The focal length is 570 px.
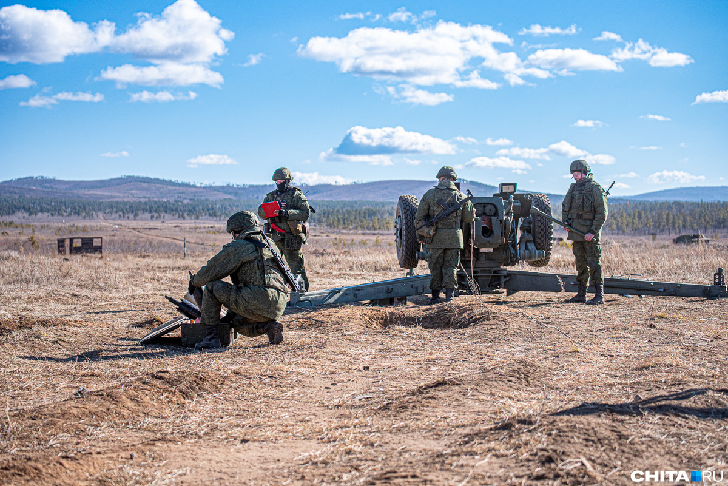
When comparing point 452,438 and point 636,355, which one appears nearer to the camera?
point 452,438

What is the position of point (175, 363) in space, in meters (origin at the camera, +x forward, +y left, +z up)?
(5.75, 1.91, -1.22)

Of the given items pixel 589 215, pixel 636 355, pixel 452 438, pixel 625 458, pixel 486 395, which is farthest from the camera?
pixel 589 215

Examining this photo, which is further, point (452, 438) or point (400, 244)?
point (400, 244)

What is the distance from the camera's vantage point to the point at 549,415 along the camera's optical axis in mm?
3559

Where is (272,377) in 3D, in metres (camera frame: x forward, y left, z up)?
(5.07, 0.82, -1.20)

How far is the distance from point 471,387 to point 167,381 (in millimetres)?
2466

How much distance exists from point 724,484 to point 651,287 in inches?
302

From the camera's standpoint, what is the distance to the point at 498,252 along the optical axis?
9.99 metres

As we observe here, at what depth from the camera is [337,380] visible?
16.6 ft

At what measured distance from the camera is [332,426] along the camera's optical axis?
3826mm

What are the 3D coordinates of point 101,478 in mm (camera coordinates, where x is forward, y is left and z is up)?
(2998, 1386, -1243)

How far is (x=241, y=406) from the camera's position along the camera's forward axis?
4316 mm

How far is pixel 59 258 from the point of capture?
17.5m

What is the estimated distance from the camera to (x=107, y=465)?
3141mm

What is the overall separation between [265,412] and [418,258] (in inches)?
238

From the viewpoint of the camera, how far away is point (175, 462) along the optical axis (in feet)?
10.6

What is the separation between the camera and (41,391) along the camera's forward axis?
15.8ft

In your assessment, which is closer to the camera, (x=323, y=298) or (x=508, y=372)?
(x=508, y=372)

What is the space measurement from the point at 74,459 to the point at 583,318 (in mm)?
6814

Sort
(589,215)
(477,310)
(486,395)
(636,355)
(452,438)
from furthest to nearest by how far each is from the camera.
(589,215)
(477,310)
(636,355)
(486,395)
(452,438)

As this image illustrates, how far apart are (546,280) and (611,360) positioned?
15.0 feet

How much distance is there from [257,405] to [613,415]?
250 cm
